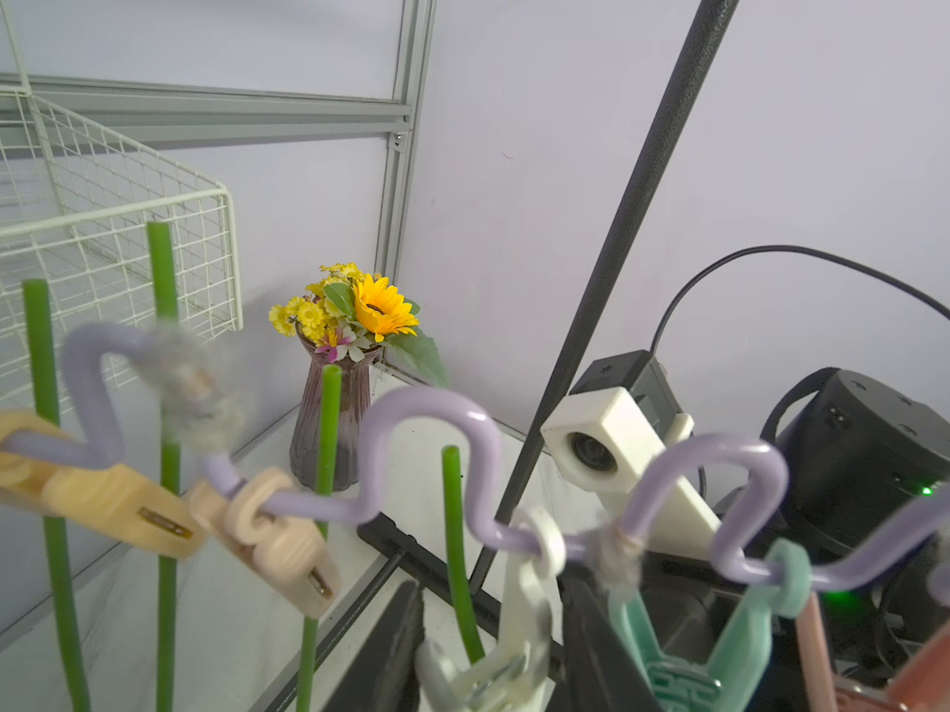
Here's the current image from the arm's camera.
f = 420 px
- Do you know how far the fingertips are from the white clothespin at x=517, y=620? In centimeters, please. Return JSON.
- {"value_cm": 1.5}
